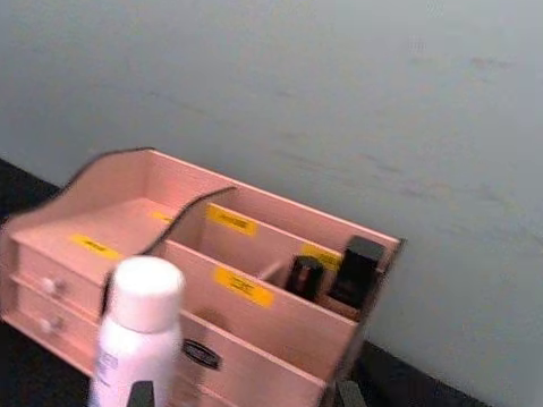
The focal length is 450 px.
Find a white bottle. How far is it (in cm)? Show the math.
Position in the image: (140, 338)
Endpoints: (98, 362), (171, 378)
Apparent size = sqrt((171 - 98)**2 + (378 - 362)**2) = 75 px
Physical size ~ 3.9 cm
Depth = focal length * physical size / apparent size = 450 * 3.9 / 75 = 23.4 cm
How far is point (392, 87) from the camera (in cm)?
41.4
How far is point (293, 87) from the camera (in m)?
0.465
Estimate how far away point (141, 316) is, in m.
0.217
